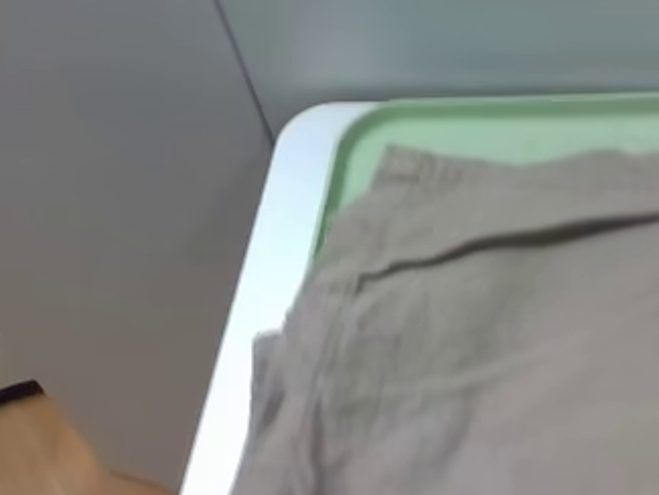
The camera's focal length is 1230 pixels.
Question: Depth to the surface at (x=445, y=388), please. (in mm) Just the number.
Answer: 521

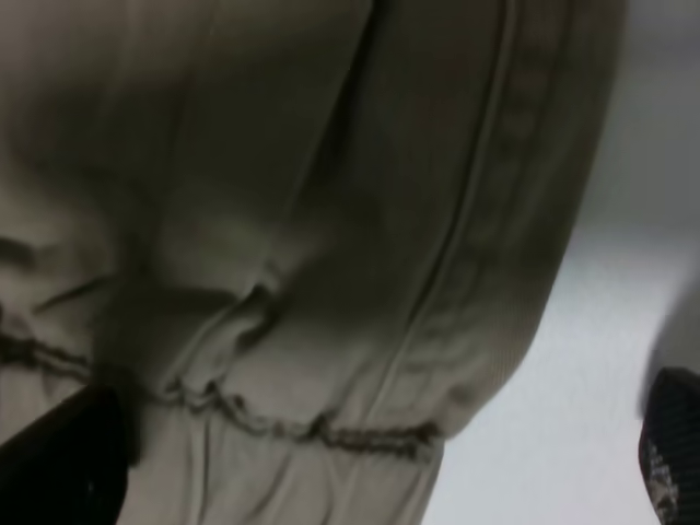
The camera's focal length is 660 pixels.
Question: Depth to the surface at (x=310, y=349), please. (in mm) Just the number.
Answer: 116

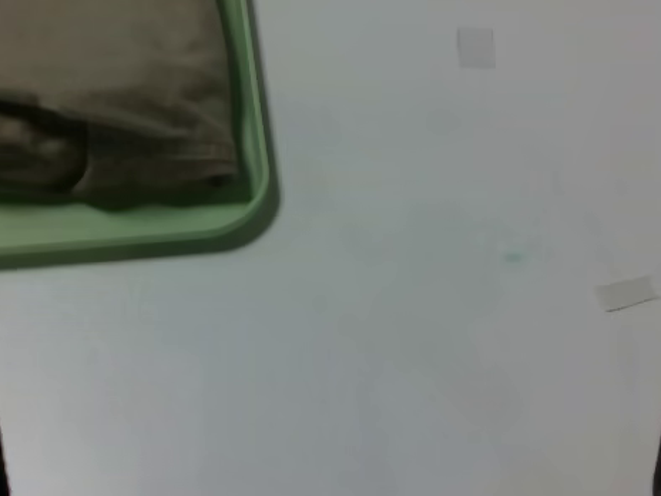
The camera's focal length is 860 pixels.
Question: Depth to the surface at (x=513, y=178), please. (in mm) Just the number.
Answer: 447

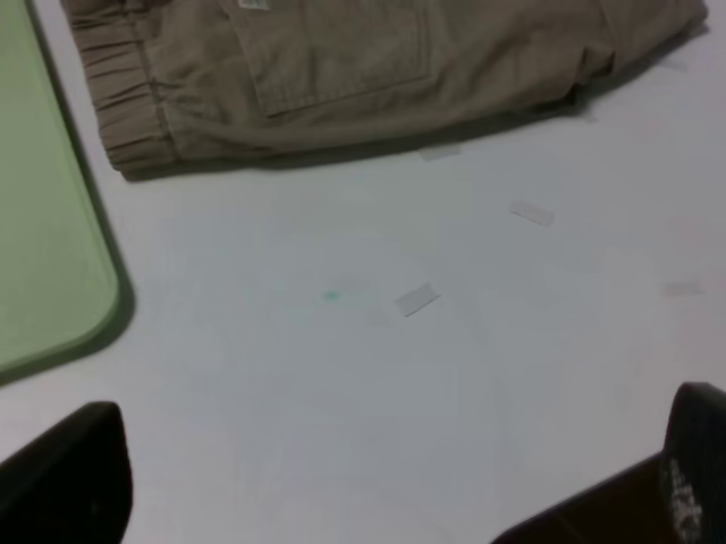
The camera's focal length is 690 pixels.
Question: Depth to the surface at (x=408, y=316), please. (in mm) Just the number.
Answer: 422

